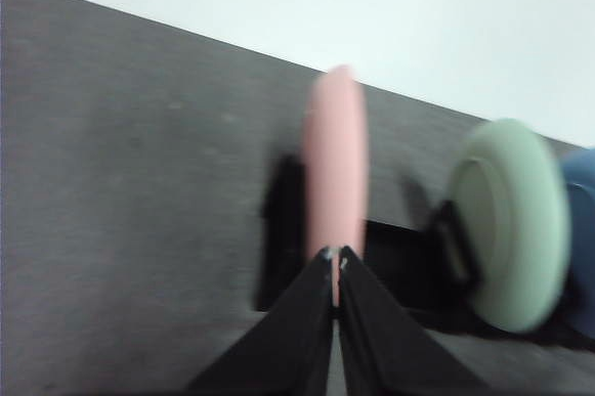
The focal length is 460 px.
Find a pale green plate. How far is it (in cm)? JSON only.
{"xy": [506, 186], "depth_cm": 38.5}
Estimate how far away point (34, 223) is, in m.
0.37
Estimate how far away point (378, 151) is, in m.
0.66
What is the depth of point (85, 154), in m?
0.45
